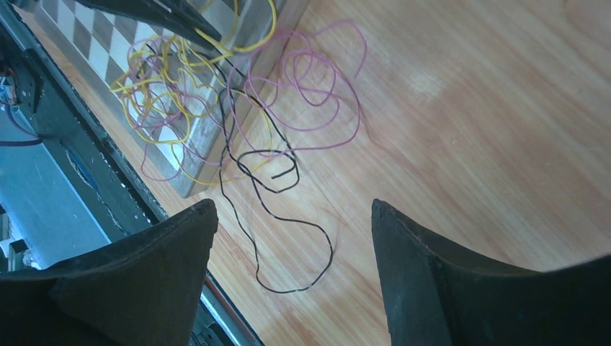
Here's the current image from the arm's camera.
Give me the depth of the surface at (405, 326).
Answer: 9.6 centimetres
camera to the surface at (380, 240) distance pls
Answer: 12.6 centimetres
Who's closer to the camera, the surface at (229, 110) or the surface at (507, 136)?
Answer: the surface at (507, 136)
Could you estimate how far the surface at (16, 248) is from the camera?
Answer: 71.1 centimetres
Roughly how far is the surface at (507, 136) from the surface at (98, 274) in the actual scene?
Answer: 18.2 centimetres
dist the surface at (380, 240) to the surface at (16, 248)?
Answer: 92.2 centimetres
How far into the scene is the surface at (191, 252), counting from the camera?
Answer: 11.6 centimetres
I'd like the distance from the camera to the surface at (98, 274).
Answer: 6.6 centimetres
